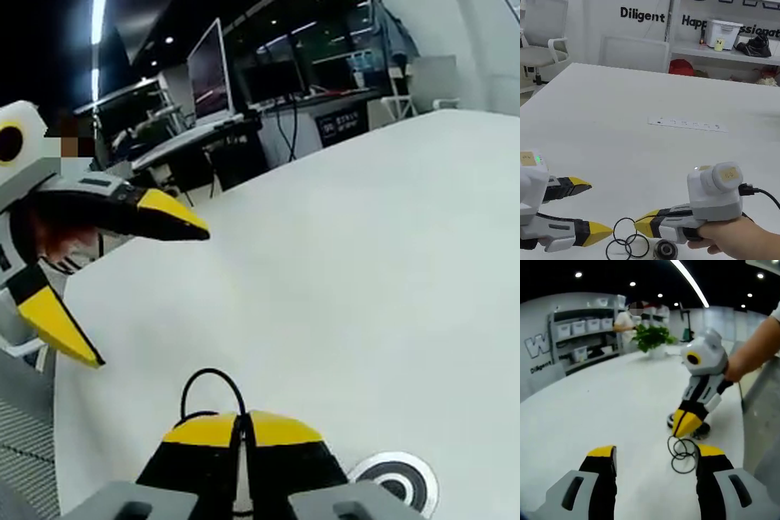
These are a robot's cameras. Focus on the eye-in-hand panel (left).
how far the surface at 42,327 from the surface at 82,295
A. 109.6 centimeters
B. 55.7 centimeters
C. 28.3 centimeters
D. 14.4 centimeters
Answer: C
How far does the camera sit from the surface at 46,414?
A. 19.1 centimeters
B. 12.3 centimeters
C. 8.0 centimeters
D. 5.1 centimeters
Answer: A
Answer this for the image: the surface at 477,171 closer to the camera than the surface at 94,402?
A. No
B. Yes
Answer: A
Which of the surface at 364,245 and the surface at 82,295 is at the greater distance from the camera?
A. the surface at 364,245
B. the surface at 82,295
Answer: B
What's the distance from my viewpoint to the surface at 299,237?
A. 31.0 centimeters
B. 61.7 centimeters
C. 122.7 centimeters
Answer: A
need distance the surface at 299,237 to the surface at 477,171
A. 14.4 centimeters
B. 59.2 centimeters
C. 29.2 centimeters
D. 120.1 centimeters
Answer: C
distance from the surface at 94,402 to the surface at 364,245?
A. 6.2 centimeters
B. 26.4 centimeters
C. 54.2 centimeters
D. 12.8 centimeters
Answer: B
